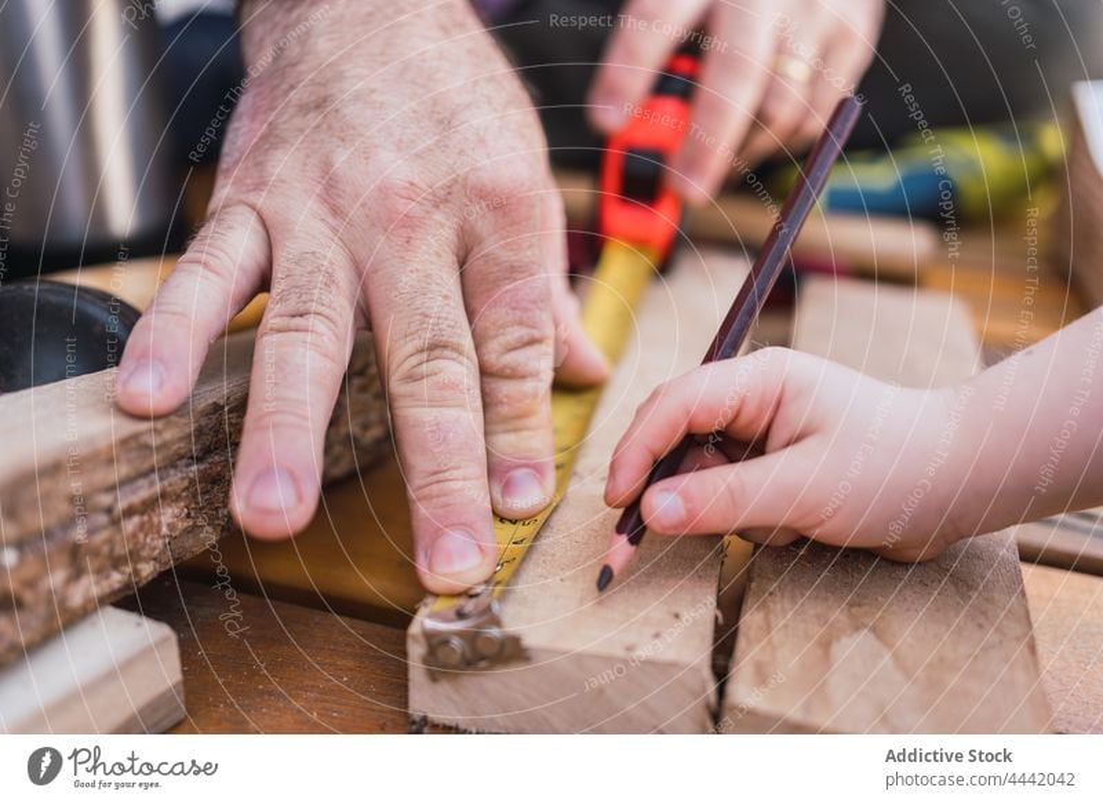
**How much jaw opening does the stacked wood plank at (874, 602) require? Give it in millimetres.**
Approx. 68 millimetres.

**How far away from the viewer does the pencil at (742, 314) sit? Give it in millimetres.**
Approx. 391 millimetres.

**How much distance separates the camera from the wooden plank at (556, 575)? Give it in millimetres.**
Approx. 361 millimetres.

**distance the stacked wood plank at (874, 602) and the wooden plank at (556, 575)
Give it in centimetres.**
Approx. 8.3 centimetres.

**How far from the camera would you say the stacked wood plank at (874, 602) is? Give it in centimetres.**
Approx. 35.9 centimetres.

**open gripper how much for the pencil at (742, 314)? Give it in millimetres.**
Approx. 7 millimetres.

